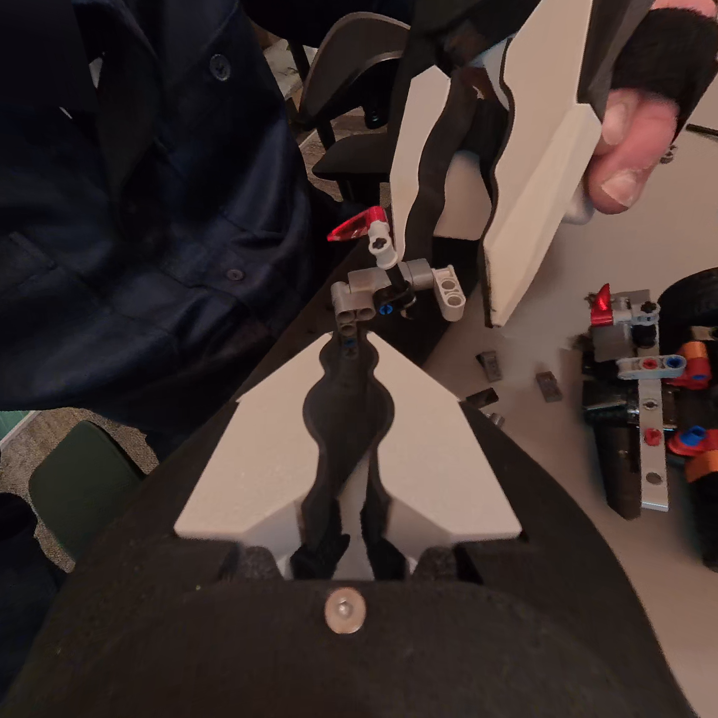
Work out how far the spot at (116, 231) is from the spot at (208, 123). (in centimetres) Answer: about 9.8 cm
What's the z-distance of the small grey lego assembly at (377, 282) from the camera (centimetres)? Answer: about 13.7 cm
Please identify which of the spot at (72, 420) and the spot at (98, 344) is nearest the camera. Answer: the spot at (98, 344)
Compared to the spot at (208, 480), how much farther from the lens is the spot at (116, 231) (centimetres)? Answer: about 16.6 cm
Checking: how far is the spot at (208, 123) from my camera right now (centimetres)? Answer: about 24.4 cm
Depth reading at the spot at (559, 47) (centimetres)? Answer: about 10.7 cm
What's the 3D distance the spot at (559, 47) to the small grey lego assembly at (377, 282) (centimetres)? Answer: about 8.6 cm
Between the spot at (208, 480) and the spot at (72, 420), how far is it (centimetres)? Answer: about 166.2 cm
